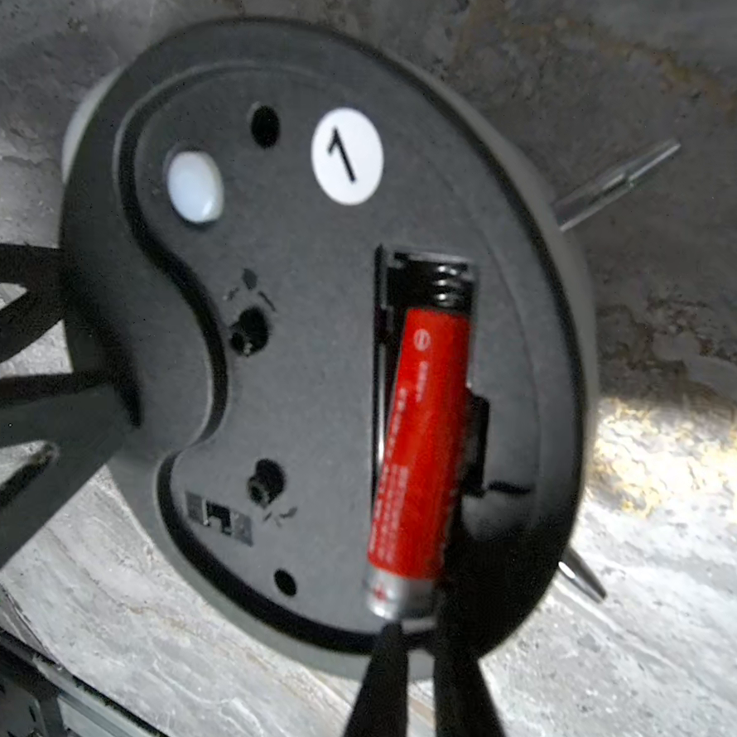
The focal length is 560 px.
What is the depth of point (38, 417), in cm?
11.6
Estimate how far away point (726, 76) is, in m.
0.10
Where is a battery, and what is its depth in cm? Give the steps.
Location: (421, 465)
Edges: (400, 618), (446, 263)
Apparent size = √((446 − 400)² + (618 − 263)²) = 358 px
True size ≈ 5.6 cm
Distance from the camera = focal length × true size ÷ apparent size = 560 × 5.6 ÷ 358 = 8.8 cm
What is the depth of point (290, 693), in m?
0.22
